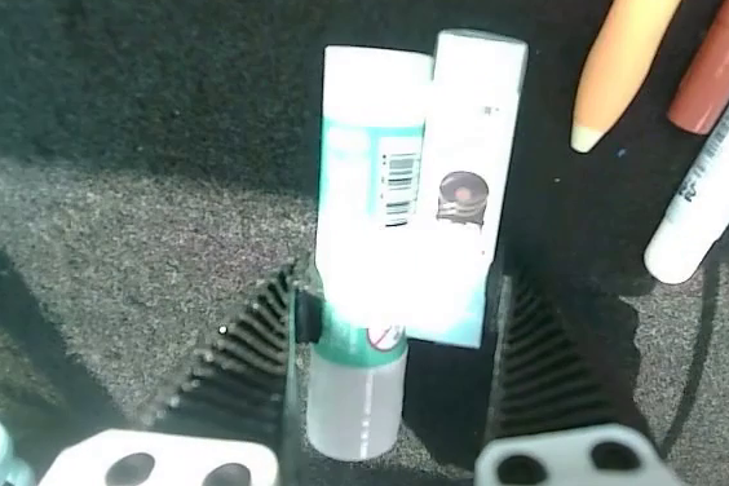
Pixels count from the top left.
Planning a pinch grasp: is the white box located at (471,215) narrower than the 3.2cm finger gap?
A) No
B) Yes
B
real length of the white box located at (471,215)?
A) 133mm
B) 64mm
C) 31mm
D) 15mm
B
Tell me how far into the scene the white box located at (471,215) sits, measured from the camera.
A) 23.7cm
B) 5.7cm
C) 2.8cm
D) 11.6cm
D
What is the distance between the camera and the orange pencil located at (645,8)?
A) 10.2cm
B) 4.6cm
A
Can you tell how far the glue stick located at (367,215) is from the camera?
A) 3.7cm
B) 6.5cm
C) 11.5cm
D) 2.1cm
C
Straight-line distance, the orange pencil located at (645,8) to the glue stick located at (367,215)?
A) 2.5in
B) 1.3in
A
